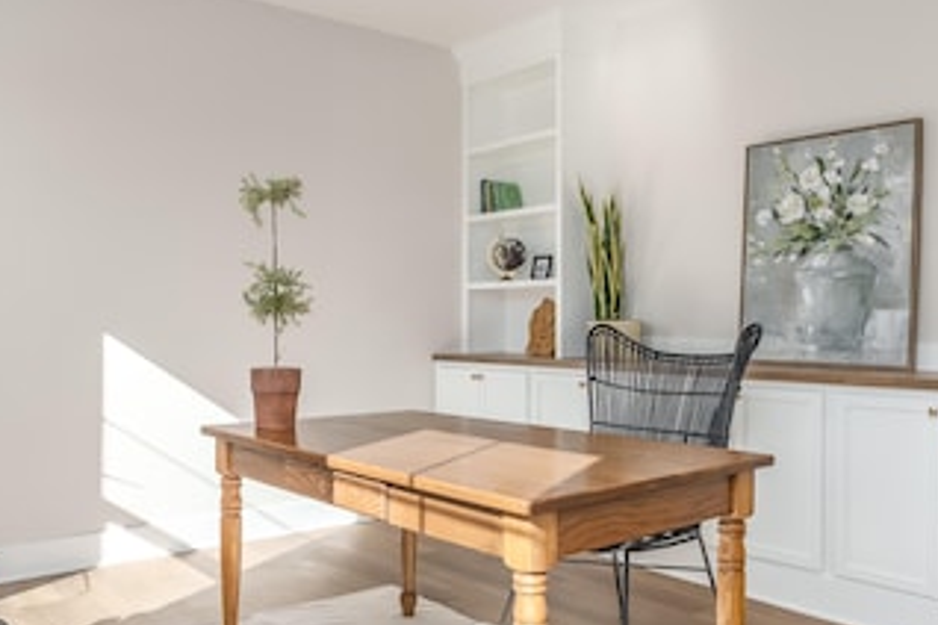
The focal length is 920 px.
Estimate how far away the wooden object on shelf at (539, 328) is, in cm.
472.7
